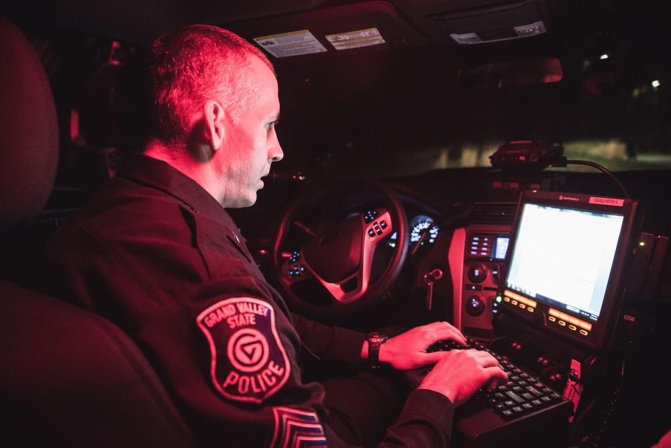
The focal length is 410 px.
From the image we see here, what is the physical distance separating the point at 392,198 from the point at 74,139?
201cm

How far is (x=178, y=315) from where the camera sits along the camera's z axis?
64 cm

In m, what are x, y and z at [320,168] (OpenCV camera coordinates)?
(-0.11, -0.39, 2.92)

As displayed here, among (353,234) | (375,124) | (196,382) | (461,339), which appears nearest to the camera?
(196,382)

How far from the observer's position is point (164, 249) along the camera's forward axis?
0.69m

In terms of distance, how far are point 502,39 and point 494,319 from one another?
3.95 feet

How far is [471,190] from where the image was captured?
2.27 metres

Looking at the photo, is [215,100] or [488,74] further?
[488,74]

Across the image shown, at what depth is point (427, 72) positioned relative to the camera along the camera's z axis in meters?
2.41

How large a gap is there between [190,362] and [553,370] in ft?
3.31

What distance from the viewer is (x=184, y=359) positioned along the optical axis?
0.63 m

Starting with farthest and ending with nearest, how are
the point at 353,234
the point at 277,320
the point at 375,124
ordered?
the point at 375,124, the point at 353,234, the point at 277,320

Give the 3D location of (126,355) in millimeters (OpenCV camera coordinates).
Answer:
(-276, 174, 542)

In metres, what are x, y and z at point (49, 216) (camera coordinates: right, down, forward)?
(-1.24, -0.03, 1.79)

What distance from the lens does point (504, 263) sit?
143 cm

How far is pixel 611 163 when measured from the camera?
2.04 m

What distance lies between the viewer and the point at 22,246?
1.08 meters

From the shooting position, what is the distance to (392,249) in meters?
1.91

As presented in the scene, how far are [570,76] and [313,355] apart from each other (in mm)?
1908

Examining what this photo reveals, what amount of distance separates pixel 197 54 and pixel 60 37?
1.61 m

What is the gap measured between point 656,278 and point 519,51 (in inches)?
58.5

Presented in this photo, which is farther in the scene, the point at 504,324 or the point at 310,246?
the point at 310,246

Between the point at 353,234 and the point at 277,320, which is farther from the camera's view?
the point at 353,234
